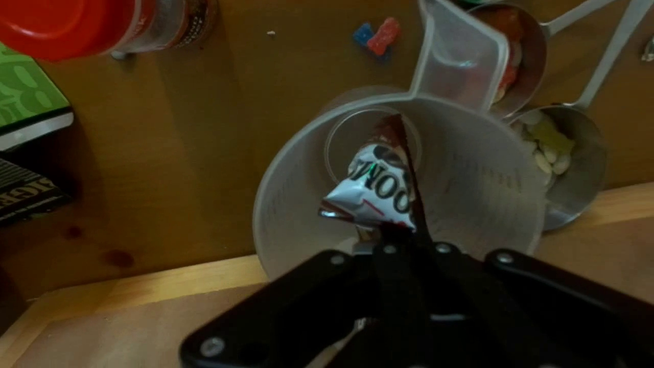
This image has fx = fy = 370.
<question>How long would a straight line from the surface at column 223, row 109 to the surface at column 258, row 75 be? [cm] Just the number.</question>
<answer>3.7</answer>
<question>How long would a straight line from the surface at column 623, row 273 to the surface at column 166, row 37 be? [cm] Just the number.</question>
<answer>28.5</answer>
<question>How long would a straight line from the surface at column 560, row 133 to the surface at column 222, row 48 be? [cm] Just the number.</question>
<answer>24.2</answer>
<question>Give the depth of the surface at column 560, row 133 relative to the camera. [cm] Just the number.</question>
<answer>25.8</answer>
